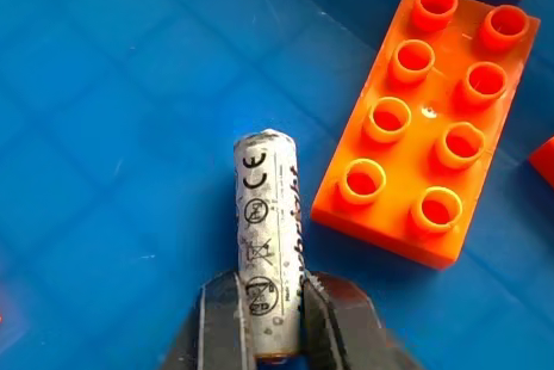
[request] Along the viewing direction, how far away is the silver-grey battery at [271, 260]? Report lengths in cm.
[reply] The silver-grey battery at [271, 260] sits about 9.0 centimeters away.
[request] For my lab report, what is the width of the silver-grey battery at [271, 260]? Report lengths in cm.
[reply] It measures about 1.4 centimeters.
